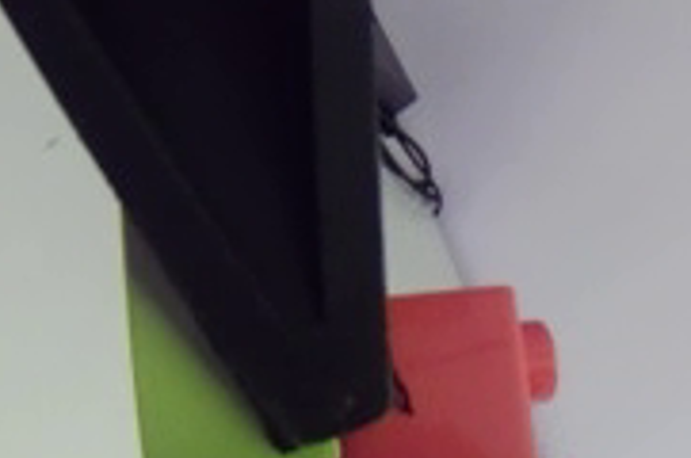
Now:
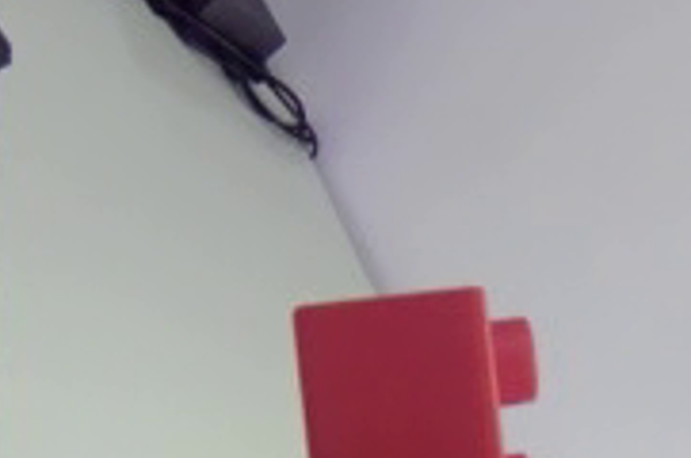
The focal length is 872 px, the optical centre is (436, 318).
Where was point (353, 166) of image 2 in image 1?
[475, 226]
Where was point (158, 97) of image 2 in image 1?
hidden
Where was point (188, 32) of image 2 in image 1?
hidden
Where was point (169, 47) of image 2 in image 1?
hidden
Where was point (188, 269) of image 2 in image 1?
hidden
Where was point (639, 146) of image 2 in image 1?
out of view
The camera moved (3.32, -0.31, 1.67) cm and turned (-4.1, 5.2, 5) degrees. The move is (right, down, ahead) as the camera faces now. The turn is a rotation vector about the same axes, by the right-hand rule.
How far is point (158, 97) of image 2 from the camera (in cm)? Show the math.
In image 1: hidden, so can't triangulate
Depth by eye ~ 66.7 cm
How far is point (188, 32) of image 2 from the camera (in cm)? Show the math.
In image 1: hidden, so can't triangulate
Depth by eye ~ 78.8 cm
